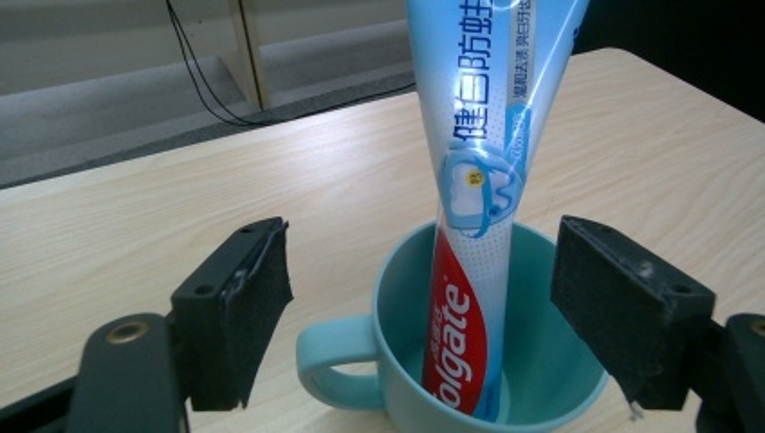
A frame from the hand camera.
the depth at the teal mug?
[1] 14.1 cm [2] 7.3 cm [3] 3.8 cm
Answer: [1]
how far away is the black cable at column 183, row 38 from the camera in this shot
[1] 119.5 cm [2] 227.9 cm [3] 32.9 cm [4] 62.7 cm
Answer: [1]
